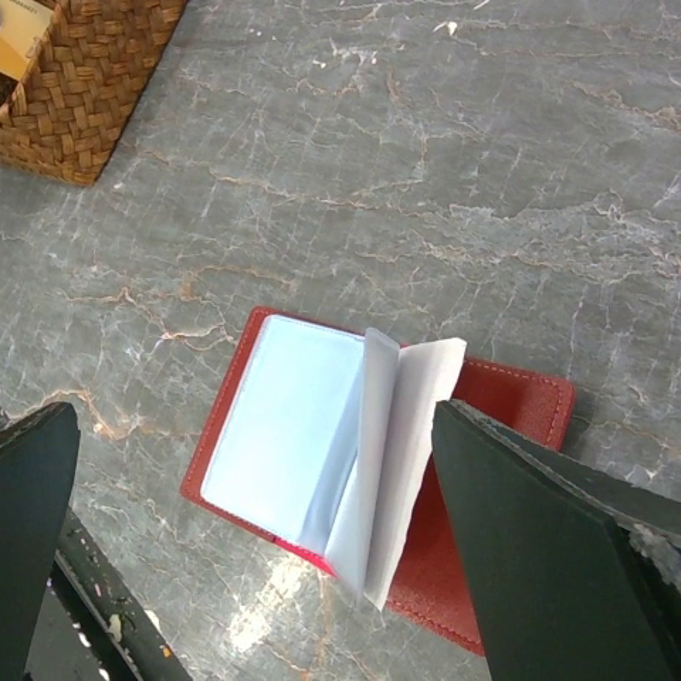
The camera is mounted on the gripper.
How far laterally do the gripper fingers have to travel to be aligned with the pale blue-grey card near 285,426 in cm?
right: 1.3 cm

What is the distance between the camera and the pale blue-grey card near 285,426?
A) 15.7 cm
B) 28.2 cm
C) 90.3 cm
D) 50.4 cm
B)

